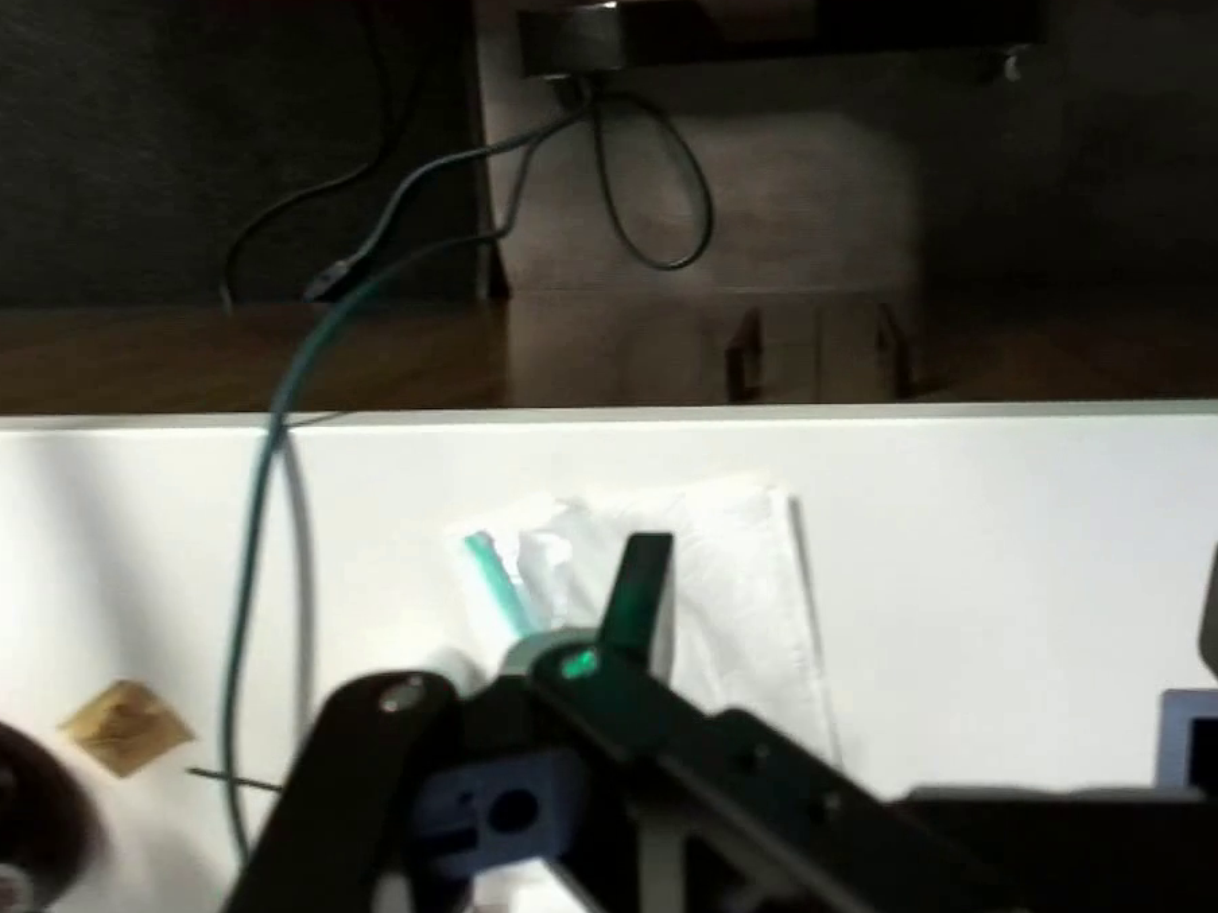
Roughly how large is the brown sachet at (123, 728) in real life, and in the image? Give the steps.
Real size ≈ 5.4 cm
Edge pixels: (94, 695), (154, 762)
Apparent size = √((154 − 94)² + (762 − 695)²) = 90 px
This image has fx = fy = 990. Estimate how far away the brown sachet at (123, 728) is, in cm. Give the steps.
Depth = focal length × real size ÷ apparent size = 990 × 5.4 ÷ 90 = 59.4 cm
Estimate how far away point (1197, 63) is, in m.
1.26
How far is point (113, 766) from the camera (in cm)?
60.2
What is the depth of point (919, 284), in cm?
136.0
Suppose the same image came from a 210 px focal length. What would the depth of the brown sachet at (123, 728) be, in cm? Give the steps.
Depth = focal length × real size ÷ apparent size = 210 × 5.4 ÷ 90 = 12.6 cm
